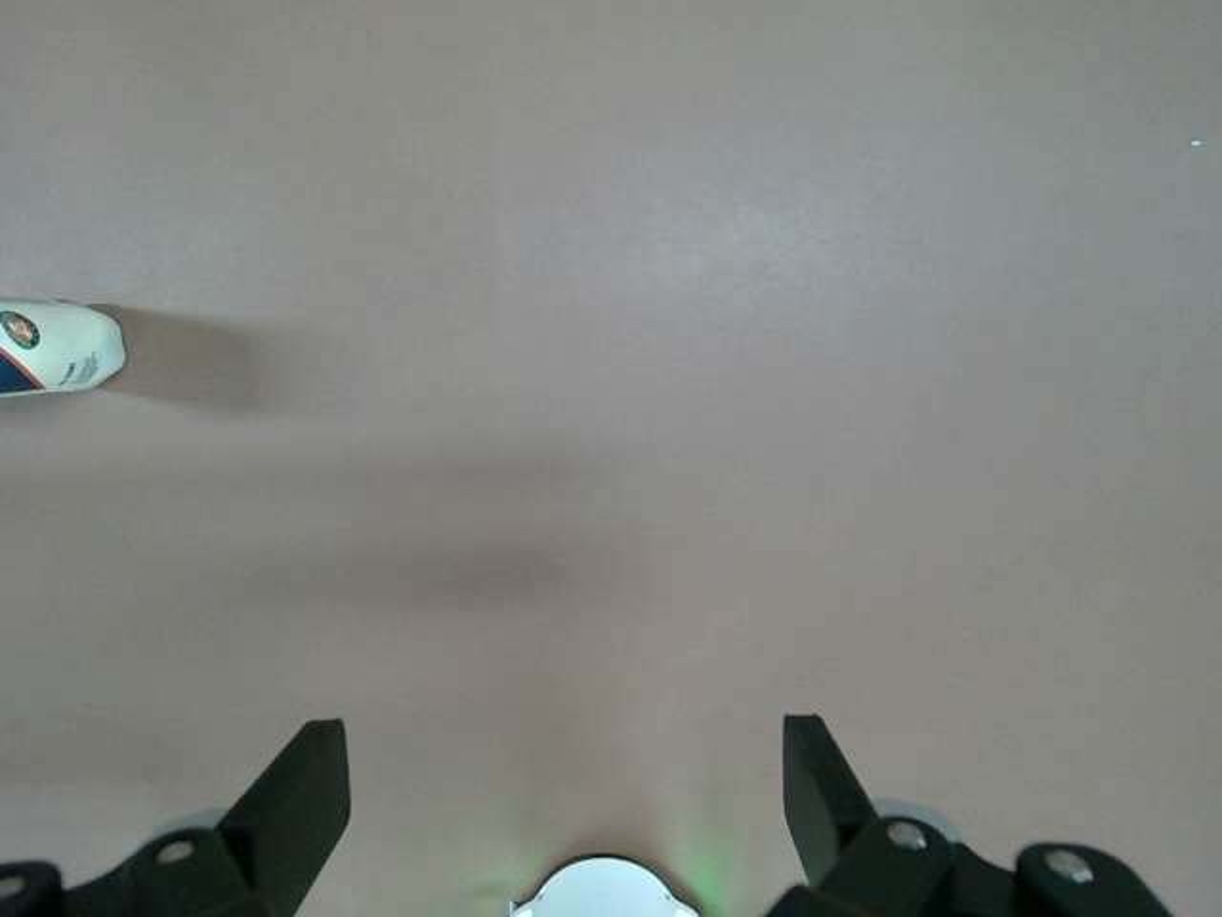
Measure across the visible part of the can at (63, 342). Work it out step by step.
Physical span: about 7.1 cm
Opposite edges: (63, 302), (63, 392)
Span in the image = 392 - 302 = 90 px
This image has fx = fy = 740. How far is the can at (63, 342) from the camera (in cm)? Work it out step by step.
Depth = focal length * physical span / span in the image = 740 * 7.1 / 90 = 58.4 cm
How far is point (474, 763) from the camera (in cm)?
71.9
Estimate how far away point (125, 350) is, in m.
0.647
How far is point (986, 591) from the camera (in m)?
0.680
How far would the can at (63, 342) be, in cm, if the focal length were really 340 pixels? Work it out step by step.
Depth = focal length * physical span / span in the image = 340 * 7.1 / 90 = 26.8 cm
